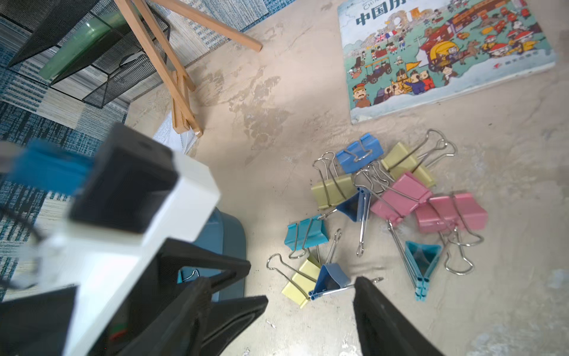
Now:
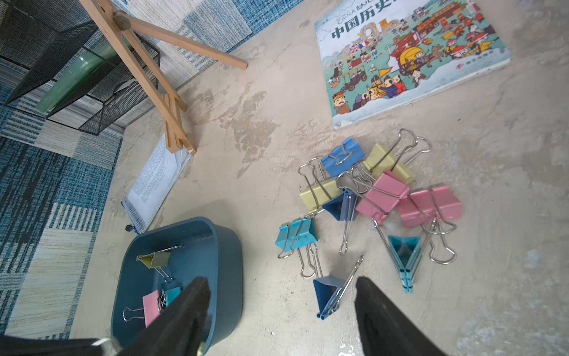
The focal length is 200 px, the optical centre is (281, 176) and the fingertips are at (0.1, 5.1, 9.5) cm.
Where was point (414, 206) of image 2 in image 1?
[434, 212]
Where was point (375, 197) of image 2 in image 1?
[392, 199]
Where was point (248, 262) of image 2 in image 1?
[252, 252]
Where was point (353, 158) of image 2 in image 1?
[372, 156]
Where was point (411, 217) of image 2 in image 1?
[430, 223]
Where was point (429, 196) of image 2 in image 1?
[451, 203]
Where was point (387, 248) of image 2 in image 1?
[401, 253]
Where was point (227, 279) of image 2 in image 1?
[230, 268]
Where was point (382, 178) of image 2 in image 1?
[403, 180]
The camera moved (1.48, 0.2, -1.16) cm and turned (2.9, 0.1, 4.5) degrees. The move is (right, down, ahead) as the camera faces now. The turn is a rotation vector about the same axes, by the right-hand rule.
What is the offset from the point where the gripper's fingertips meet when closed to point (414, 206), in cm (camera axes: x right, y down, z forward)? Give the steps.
Match in image 1: (434, 212)
Lens distortion: small
Without the rotation = (434, 212) rotated by (-2.9, -0.1, -4.5) degrees = (438, 210)
Parallax in x = 438 − 414 = 24 px
Pixels from centre = 438 − 281 = 157 px
Depth = (focal length × move right − pixels from centre × move ahead) / parallax = (200 × 1.48 − 157 × (-1.16)) / 24 = (296 − (-182.12)) / 24 = 478.12 / 24 = 19.9 cm
Right of the camera ≈ 13.3 cm
Down from the camera ≈ 2.8 cm
From the fingertips = (right, down, depth) − fingertips = (13.3, 2.8, 19.9) − (0.1, 5.1, 9.5) = (13.2, -2.3, 10.4) cm
Between the fingers? no
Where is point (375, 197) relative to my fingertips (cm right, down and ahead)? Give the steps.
Match in image 1: (392, 199)
Lens distortion: small
Without the rotation = (392, 199) rotated by (-2.9, -0.1, -4.5) degrees = (394, 200)
Parallax in x = 394 − 375 = 19 px
Pixels from centre = 394 − 281 = 113 px
Depth = (focal length × move right − pixels from centre × move ahead) / parallax = (200 × 1.48 − 113 × (-1.16)) / 19 = (296 − (-131.08)) / 19 = 427.08 / 19 = 22.5 cm
Right of the camera ≈ 10.6 cm
Down from the camera ≈ 2.2 cm
From the fingertips = (right, down, depth) − fingertips = (10.6, 2.2, 22.5) − (0.1, 5.1, 9.5) = (10.5, -2.9, 13.0) cm
Between the fingers? no
